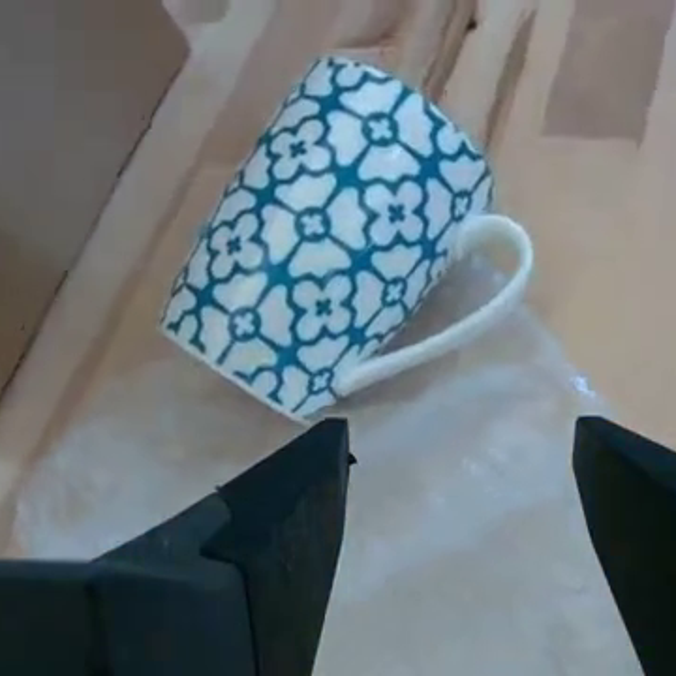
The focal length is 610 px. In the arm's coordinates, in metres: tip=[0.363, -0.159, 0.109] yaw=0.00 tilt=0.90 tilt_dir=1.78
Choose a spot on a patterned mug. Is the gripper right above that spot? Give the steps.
Patterned mug: at (350, 215)
Where the gripper would land: (507, 561)
Error right in the picture ≈ -0.030 m
Error up in the picture ≈ 0.086 m
Picture right, in the arm's axes = (cos(yaw), sin(yaw)) = (cos(0.00), sin(0.00)) = (1.000, 0.000)
Picture up, in the arm's axes = (-sin(yaw), cos(yaw)) = (0.000, 1.000)
Move = error right · picture right + error up · picture up = -0.030 · (1.000, 0.000) + 0.086 · (0.000, 1.000) = (-0.030, 0.086) m
Target = tip + move = (0.363, -0.159) + (-0.030, 0.086) = (0.333, -0.073) m
Length of the move = √((-0.030)² + 0.086²) = 0.091 m
Lined up (within 0.02 m)? 0.091 ≥ 0.02, so no
